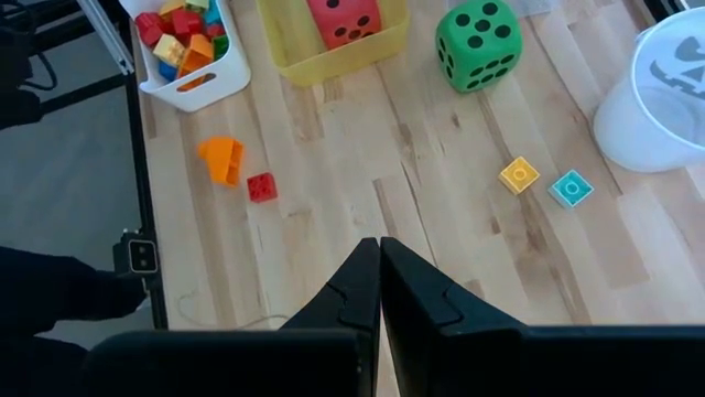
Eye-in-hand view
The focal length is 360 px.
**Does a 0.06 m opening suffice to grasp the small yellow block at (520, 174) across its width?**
Yes.

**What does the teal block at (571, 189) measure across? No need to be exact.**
Roughly 0.04 m.

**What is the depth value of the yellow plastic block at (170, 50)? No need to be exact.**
Roughly 0.50 m.

